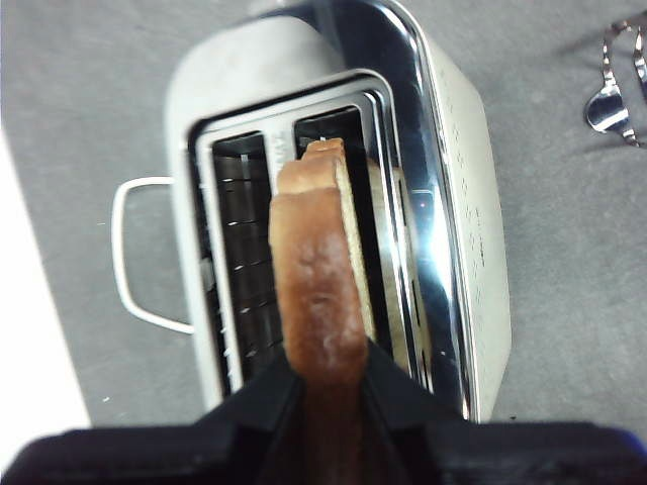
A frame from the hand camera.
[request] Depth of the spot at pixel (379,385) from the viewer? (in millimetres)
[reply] Approx. 93 mm
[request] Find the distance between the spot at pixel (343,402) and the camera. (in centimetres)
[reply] Approx. 9.7 cm
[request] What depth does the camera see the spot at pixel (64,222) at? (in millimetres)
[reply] Approx. 587 mm
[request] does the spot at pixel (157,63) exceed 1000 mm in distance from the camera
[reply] No
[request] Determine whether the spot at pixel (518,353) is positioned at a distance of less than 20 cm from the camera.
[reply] No
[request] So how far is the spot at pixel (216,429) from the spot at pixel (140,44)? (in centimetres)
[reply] Approx. 52.9 cm
